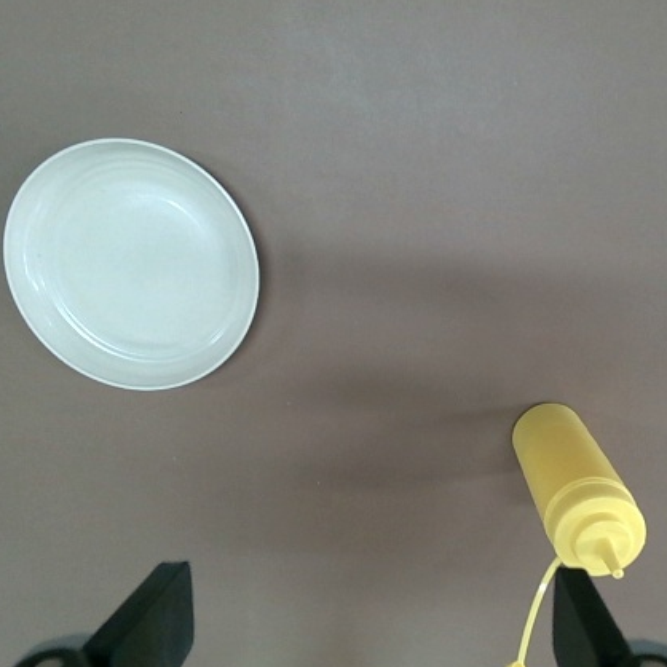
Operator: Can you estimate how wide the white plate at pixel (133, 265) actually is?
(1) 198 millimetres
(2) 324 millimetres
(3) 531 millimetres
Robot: (1)
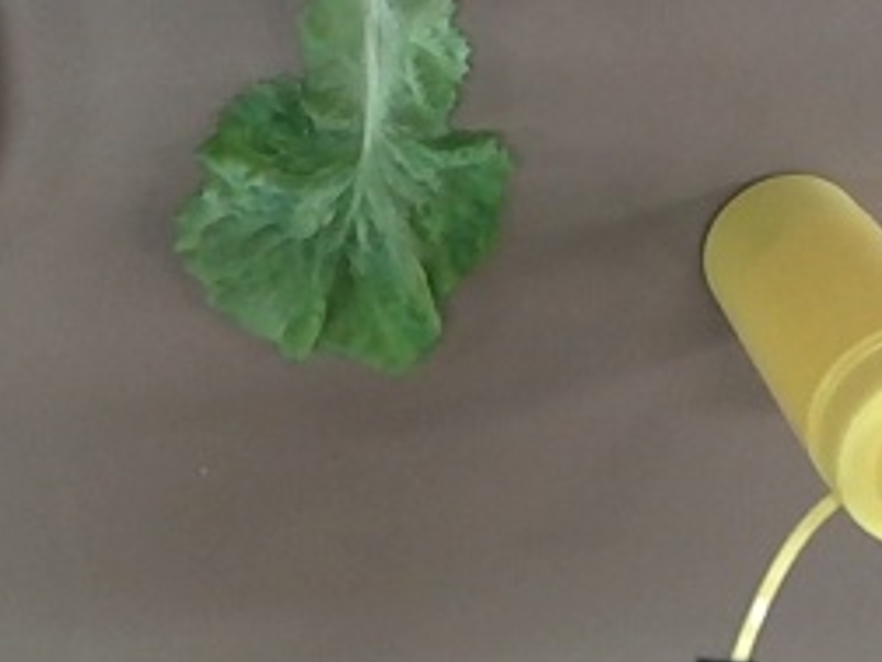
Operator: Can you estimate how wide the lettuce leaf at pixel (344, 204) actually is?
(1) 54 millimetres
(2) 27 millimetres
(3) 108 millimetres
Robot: (3)
